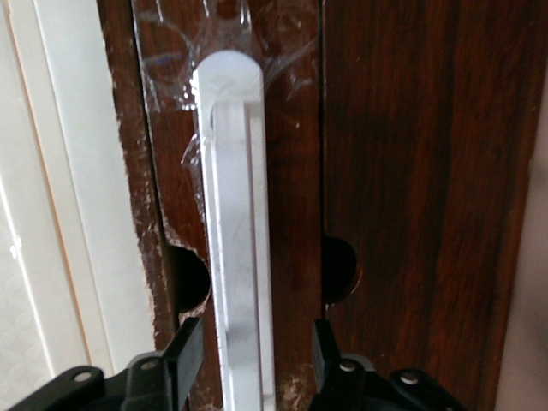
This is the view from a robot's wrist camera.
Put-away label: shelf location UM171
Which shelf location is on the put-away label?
The label says shelf location UM171.
distance the cream panel seen at column 77, row 213 and the spot at pixel column 527, row 289
No need to be exact.
About 25 cm
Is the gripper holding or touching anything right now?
It doesn't appear to be gripping anything; the fingers are open on either side of the white bar.
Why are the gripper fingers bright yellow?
They aren't yellow, they're black.
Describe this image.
A close view of dark brown wood-grain panels with a long white bar handle, some clear plastic film at its top, two dark cutouts, and black gripper fingers at the bottom.
Is the long white bar handle seen at column 233, row 213 farther from the camera than the spot at pixel column 527, row 289?
No
